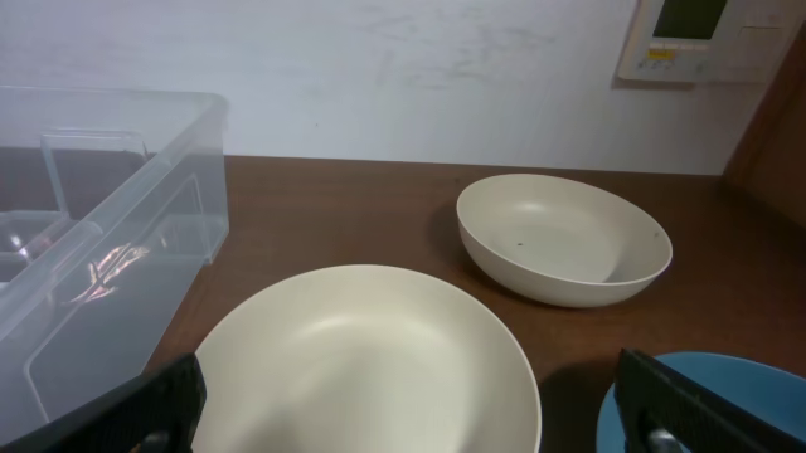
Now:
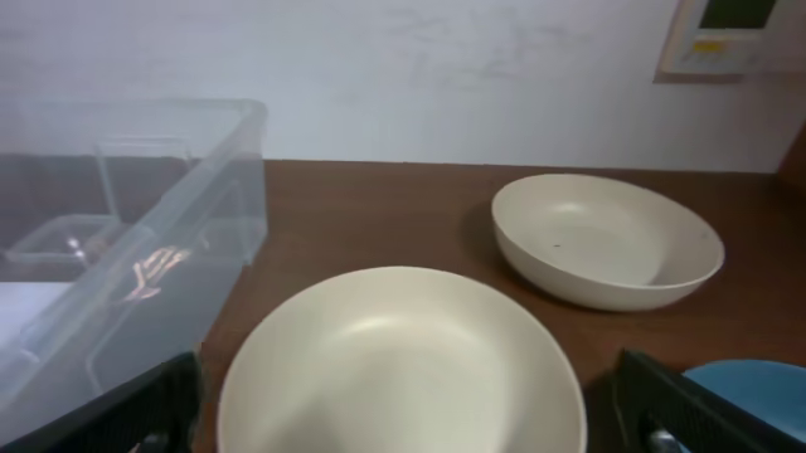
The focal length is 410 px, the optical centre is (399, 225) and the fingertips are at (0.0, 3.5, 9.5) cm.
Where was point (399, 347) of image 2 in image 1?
[362, 347]
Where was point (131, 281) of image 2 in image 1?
[83, 280]
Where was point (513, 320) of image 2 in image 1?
[474, 317]
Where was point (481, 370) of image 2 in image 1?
[443, 369]
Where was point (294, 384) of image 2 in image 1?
[255, 387]
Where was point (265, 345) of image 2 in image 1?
[223, 347]
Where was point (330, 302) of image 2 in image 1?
[291, 302]
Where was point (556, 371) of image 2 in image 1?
[516, 368]
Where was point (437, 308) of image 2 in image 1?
[399, 307]
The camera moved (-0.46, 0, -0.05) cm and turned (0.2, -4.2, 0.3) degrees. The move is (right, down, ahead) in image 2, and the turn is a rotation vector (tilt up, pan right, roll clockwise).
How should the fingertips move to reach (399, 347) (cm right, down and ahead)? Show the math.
Match in image 1: (362, 347)
Lens distortion: small
With the camera's turn undone = (362, 347) rotated by (-0.2, 4.2, -0.3) degrees = (393, 348)
Disparity in x = 393 − 399 = -6 px, too small to triangulate
Estimated depth ≈ 31.6 cm
Right of the camera = (x − centre x) × depth ÷ focal length = (399 − 399) × 31.6 ÷ 410 = 0.0 cm
Down from the camera = (y − centre y) × depth ÷ focal length = (347 − 225) × 31.6 ÷ 410 = 9.4 cm
From the fingertips = (right, down, depth) − fingertips = (0.0, 9.4, 31.6) − (0.0, 3.5, 9.5) = (0.0, 5.9, 22.1) cm
Between the fingers? no
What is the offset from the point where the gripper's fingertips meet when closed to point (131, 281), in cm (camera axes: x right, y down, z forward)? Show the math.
Match in image 1: (83, 280)
Lens distortion: small
With the camera's turn undone = (83, 280) rotated by (-0.2, 4.2, -0.3) degrees = (129, 280)
Disparity in x = 129 − 131 = -2 px, too small to triangulate
Estimated depth ≈ 20.7 cm
Right of the camera ≈ -13.7 cm
Down from the camera ≈ 2.9 cm
From the fingertips = (right, down, depth) − fingertips = (-13.7, 2.9, 20.7) − (0.0, 3.5, 9.5) = (-13.7, -0.6, 11.2) cm
Between the fingers? no
